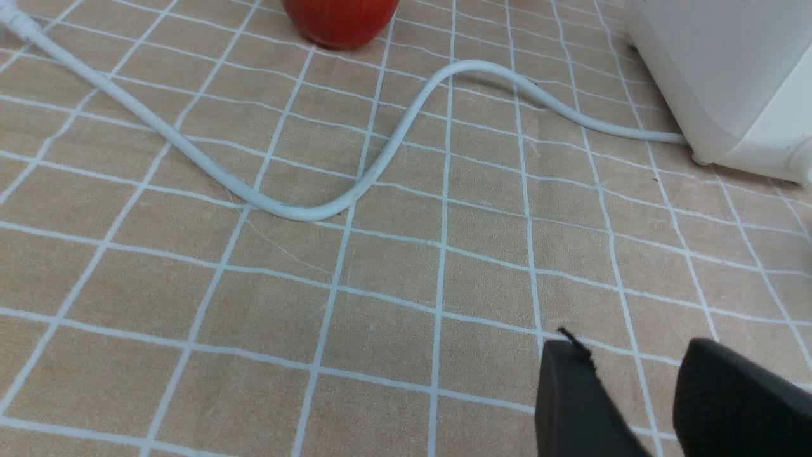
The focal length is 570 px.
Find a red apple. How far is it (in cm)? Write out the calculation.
Position in the image: (339, 23)
Edge pixels: (294, 24), (386, 24)
Apparent size = 386 - 294 = 92 px
Real size ~ 5.8 cm
Depth = focal length * real size / apparent size = 570 * 5.8 / 92 = 35.9 cm
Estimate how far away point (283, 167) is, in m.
0.28
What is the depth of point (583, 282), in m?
0.29
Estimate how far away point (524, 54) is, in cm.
44.4
